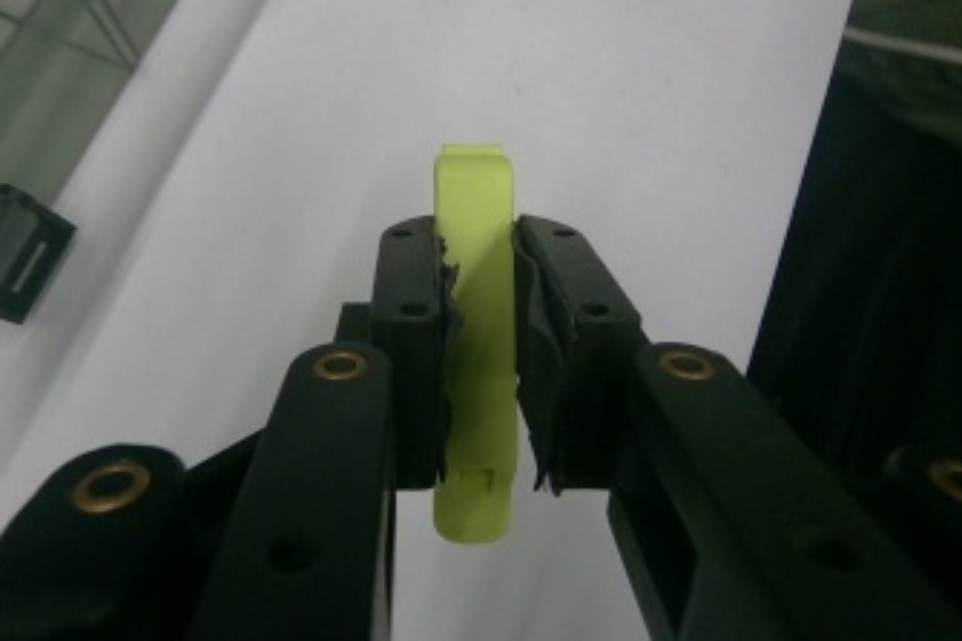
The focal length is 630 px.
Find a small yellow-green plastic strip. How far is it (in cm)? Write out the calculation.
Location: (472, 173)
Endpoints: (475, 148), (475, 541)
Size in the image = 541 - 148 = 393 px
Real size ≈ 6.0 cm
Distance from the camera = focal length · real size / size in the image = 630 · 6.0 / 393 = 9.6 cm
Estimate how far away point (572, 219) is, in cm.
16.9
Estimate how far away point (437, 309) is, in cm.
7.9
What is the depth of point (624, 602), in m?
0.148
